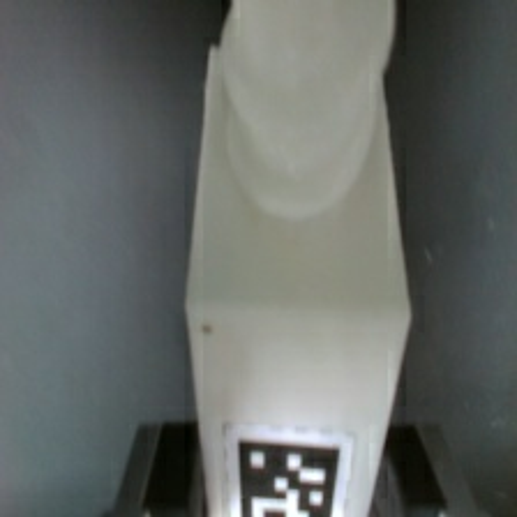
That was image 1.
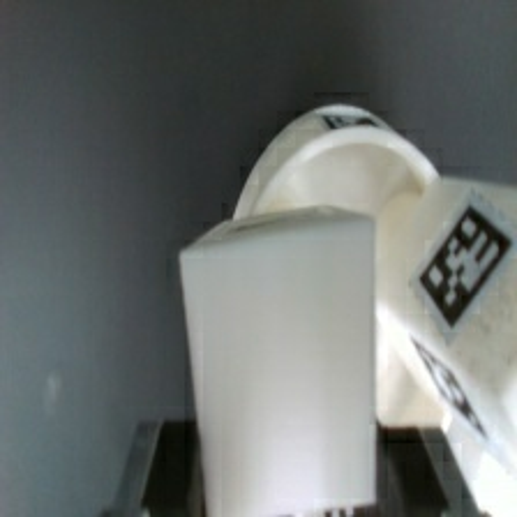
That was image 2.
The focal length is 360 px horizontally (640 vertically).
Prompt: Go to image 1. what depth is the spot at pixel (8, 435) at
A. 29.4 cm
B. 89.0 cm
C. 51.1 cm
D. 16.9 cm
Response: D. 16.9 cm

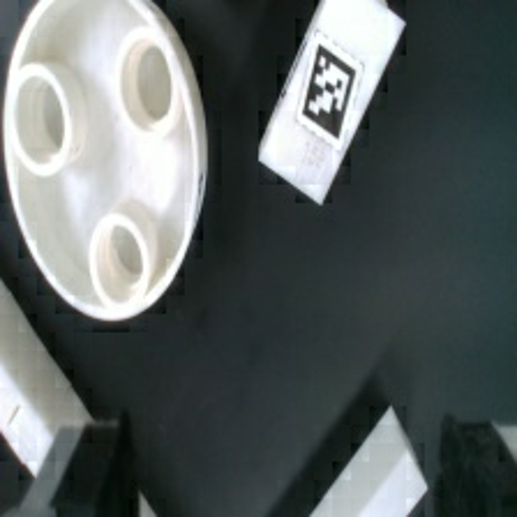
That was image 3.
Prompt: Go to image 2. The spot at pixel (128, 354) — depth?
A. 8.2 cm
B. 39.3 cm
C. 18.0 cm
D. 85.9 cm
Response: C. 18.0 cm

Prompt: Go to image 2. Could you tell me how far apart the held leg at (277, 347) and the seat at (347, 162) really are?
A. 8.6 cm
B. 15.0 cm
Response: A. 8.6 cm

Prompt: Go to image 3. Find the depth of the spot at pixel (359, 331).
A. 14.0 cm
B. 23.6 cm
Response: B. 23.6 cm

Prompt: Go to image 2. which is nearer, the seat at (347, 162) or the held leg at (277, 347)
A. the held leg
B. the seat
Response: A. the held leg

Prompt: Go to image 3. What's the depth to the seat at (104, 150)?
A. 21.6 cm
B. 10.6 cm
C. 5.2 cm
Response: A. 21.6 cm

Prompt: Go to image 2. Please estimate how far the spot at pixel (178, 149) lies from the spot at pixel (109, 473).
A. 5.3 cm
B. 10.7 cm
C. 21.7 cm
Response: B. 10.7 cm

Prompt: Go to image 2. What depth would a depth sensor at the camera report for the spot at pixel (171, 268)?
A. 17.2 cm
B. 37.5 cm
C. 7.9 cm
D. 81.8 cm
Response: A. 17.2 cm

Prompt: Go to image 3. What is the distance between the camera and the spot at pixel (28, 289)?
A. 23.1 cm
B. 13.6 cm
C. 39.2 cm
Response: A. 23.1 cm

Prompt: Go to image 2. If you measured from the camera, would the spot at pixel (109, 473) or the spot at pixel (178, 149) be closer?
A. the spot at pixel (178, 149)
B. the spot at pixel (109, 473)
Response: A. the spot at pixel (178, 149)

